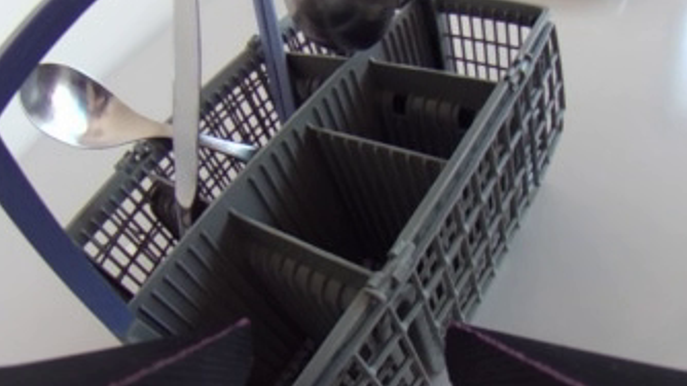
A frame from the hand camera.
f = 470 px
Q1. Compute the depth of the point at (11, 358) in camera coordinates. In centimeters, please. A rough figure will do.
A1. About 31 centimeters.

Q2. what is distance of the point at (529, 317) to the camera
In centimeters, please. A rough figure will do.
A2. 22 centimeters from the camera.

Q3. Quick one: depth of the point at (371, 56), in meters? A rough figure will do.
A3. 0.22 meters.

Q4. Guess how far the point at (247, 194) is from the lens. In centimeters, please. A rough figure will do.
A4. The point at (247, 194) sits about 18 centimeters away.

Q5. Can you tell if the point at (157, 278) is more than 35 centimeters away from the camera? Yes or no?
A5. no

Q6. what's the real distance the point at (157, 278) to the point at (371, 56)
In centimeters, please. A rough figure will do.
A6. They're about 14 centimeters apart.

